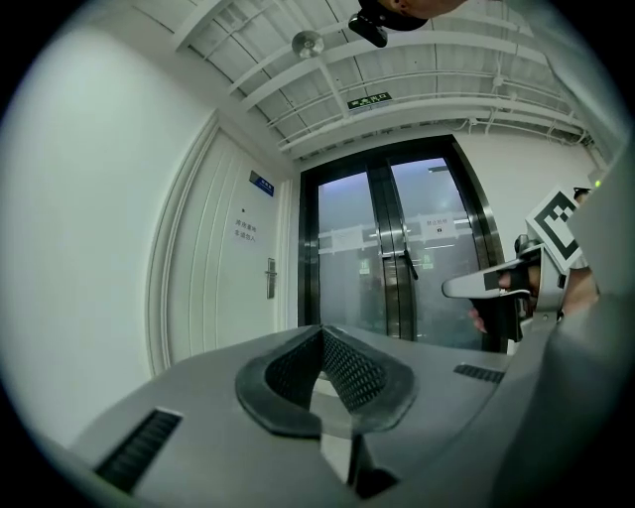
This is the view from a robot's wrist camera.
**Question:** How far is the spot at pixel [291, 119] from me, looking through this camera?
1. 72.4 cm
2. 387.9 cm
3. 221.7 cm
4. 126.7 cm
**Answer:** 4

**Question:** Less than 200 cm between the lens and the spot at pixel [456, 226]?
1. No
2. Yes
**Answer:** 2

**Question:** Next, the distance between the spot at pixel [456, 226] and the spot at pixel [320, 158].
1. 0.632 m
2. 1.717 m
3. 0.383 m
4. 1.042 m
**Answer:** 2

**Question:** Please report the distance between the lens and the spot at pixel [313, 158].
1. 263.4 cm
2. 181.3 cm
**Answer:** 2

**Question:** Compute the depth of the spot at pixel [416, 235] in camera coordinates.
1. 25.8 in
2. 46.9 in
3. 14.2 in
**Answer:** 2

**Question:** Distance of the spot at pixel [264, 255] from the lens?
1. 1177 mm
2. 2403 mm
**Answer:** 1

